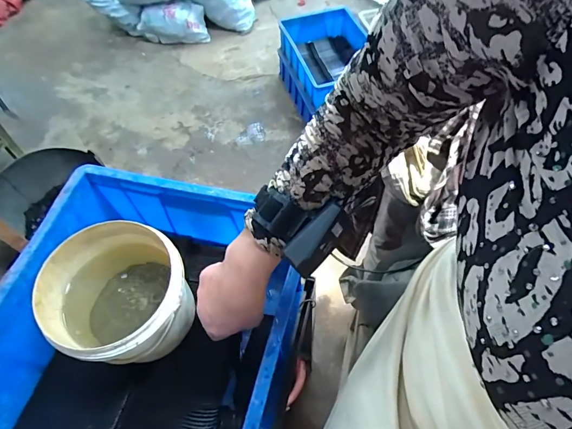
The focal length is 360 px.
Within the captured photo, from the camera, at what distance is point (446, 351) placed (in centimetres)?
27.0

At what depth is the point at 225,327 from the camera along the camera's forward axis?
0.379m

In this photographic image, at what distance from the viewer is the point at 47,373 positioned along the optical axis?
0.503 m

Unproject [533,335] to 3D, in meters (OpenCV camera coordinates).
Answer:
(0.092, 0.045, 0.133)

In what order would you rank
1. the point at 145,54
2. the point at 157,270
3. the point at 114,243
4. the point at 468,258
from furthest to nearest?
the point at 145,54
the point at 157,270
the point at 114,243
the point at 468,258

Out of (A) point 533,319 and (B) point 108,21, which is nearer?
(A) point 533,319

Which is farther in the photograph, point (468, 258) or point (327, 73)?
point (327, 73)

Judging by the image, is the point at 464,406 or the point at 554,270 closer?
the point at 554,270

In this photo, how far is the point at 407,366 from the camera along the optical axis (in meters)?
0.308

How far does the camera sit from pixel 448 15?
0.547 feet

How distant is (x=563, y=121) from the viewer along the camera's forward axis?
0.441 ft

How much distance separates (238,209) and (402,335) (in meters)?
0.265

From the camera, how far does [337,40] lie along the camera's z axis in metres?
1.774

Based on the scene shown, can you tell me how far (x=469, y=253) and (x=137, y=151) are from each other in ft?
5.531

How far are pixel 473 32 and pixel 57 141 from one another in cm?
184.4

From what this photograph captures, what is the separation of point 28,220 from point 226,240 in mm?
1164

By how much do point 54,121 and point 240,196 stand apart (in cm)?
162.9

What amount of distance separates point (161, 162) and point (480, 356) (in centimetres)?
162.3

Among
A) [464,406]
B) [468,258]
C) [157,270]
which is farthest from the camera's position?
[157,270]

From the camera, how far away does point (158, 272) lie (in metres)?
0.534

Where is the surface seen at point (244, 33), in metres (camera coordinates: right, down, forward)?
(-0.264, -1.139, 2.256)

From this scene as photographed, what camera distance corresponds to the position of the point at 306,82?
1.595 meters

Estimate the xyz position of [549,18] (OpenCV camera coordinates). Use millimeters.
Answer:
(94, -70, 128)
